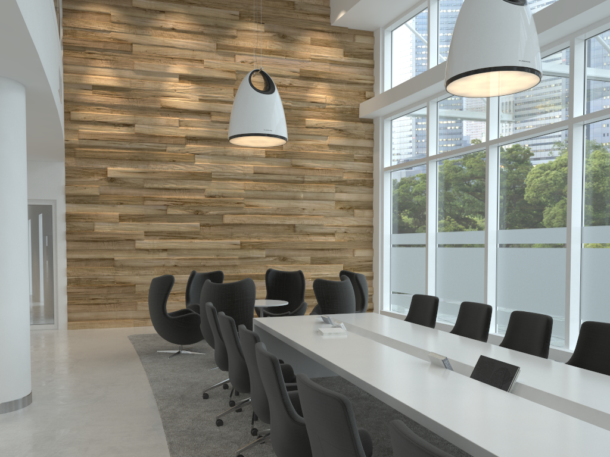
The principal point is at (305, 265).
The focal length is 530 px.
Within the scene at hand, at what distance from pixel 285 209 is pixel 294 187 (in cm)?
50

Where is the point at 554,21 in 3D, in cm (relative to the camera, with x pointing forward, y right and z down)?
(659, 311, -304)

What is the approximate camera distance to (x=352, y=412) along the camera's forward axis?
2045 millimetres

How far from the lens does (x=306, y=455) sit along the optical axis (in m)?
2.83

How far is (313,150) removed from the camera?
1104 centimetres

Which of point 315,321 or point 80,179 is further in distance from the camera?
point 80,179

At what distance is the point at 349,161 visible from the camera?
1125 cm

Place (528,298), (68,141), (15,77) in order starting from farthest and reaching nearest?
1. (68,141)
2. (528,298)
3. (15,77)

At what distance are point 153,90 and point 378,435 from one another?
8246 mm

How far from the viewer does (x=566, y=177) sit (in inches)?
280

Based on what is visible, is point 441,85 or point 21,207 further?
point 441,85

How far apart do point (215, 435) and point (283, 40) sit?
8827mm

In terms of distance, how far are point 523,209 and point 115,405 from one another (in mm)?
6174

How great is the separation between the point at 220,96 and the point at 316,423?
9.29 m

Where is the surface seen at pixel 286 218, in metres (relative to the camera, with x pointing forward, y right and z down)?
(10.88, -0.39, -0.97)

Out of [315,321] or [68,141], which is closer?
[315,321]

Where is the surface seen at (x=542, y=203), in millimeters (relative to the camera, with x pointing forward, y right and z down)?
(7508, 3382, -872)

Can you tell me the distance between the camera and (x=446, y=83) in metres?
5.07

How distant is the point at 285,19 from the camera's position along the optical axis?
10.7 metres

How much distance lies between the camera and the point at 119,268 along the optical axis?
10.0 metres

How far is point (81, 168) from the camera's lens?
9.78 metres

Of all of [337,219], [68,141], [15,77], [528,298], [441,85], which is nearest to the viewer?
[15,77]

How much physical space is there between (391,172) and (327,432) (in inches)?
379
